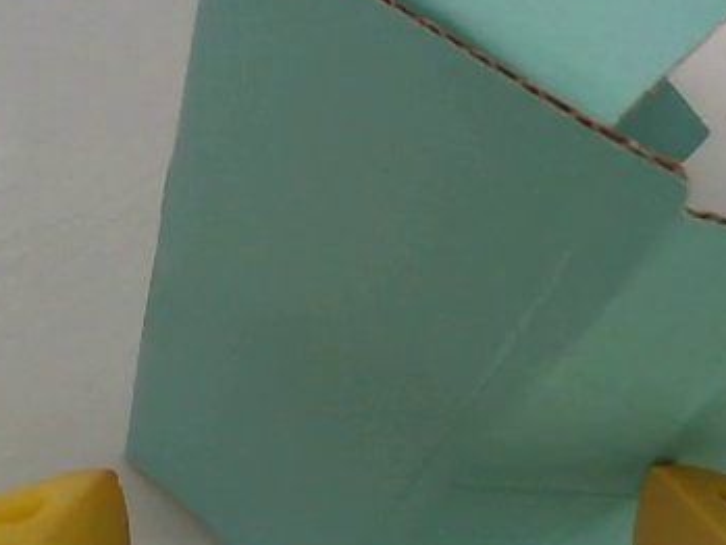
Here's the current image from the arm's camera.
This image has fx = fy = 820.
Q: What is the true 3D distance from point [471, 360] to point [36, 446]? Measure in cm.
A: 8.3
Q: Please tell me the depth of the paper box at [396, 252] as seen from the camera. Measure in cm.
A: 7.6
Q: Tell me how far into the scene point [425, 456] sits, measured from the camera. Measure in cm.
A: 9.4
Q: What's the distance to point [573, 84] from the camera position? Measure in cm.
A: 6.5
